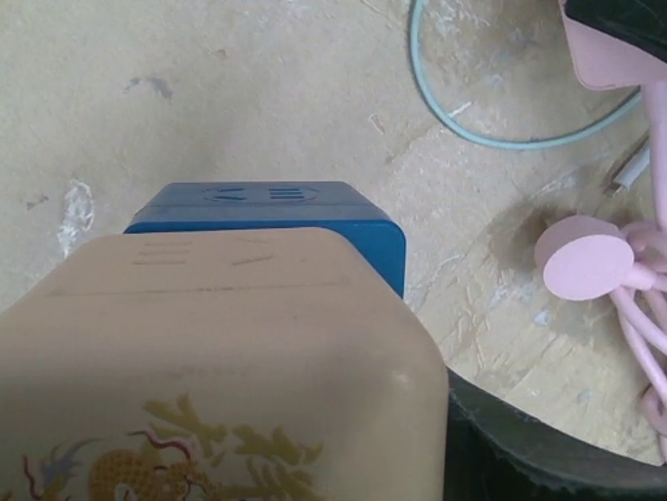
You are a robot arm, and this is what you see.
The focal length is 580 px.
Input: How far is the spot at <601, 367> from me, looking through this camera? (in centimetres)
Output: Estimated at 31.1cm.
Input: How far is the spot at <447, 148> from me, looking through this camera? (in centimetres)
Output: Estimated at 26.2cm.
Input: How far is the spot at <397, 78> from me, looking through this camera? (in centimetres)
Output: Estimated at 24.9cm.
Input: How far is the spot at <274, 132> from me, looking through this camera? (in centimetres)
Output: Estimated at 24.4cm.
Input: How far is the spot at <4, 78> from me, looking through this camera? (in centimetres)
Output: Estimated at 21.7cm.
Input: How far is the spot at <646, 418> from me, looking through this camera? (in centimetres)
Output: Estimated at 32.2cm.
